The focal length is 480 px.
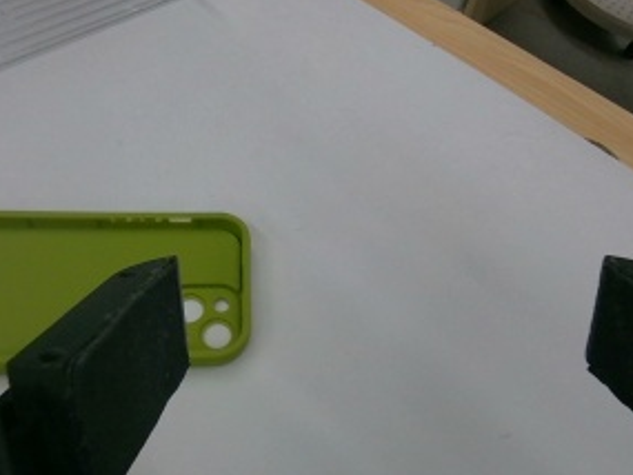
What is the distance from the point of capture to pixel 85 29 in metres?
0.328

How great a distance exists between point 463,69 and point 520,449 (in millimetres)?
268

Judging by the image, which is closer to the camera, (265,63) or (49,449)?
(49,449)

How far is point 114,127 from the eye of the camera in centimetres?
28.4

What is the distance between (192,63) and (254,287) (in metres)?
0.172

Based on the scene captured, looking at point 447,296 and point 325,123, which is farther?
point 325,123

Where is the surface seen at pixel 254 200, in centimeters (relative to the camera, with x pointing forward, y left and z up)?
(26.6, 3.3, 2.0)

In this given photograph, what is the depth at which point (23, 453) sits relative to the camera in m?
0.063

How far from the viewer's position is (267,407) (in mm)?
206

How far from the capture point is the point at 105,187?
25.9cm

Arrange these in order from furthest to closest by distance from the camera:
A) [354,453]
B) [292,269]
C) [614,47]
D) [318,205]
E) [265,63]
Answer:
[614,47] → [265,63] → [318,205] → [292,269] → [354,453]

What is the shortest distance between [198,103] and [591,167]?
260mm

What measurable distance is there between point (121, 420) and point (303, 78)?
0.291 metres

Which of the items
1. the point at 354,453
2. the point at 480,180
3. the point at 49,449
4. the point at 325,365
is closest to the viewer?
the point at 49,449

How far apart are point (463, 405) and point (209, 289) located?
0.425 feet

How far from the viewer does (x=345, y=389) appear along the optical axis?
213mm

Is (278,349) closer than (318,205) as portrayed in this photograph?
Yes

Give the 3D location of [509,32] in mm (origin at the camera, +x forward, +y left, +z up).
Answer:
(1554, -634, 673)

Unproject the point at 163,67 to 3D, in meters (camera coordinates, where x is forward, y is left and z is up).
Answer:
(0.318, 0.098, 0.109)

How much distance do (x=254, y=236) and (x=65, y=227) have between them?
0.090m

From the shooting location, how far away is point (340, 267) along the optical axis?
249mm

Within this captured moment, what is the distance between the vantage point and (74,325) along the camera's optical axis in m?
0.072

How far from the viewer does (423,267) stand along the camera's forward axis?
0.255 meters
